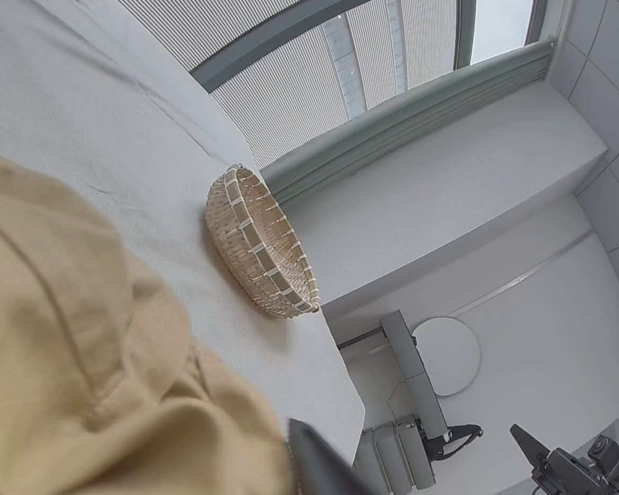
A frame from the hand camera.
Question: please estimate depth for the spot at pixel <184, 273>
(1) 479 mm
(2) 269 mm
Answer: (2) 269 mm

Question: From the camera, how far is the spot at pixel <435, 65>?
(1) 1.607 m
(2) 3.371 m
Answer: (1) 1.607 m

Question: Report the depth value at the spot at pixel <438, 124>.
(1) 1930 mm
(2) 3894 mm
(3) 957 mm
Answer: (1) 1930 mm

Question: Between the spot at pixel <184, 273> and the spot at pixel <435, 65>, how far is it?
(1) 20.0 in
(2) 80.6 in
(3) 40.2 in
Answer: (2) 80.6 in

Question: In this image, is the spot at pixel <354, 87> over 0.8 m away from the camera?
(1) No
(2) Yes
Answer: (2) Yes

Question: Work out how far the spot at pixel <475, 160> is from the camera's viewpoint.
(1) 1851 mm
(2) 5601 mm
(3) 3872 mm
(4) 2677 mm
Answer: (1) 1851 mm

